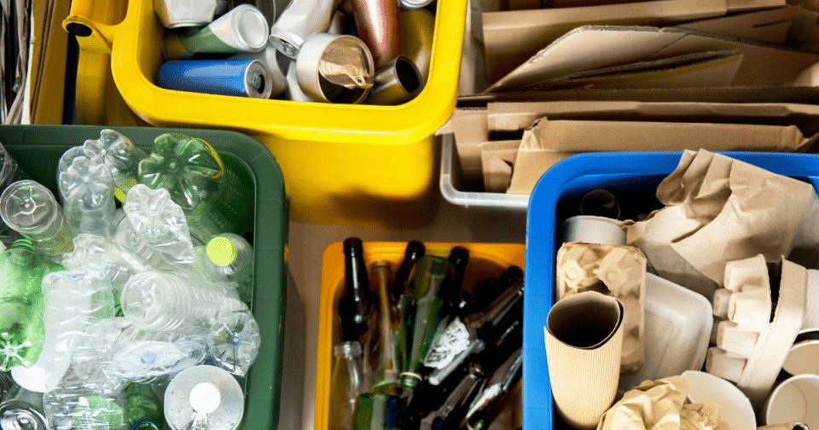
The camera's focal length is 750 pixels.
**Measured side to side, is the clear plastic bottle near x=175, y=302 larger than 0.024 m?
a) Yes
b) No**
a)

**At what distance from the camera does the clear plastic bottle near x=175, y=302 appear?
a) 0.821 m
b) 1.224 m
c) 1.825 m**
a)

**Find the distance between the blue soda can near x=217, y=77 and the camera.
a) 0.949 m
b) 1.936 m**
a)

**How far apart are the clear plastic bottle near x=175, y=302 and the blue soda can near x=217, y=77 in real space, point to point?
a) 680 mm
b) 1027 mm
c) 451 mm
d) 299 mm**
d)

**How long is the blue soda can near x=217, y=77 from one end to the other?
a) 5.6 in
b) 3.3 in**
a)

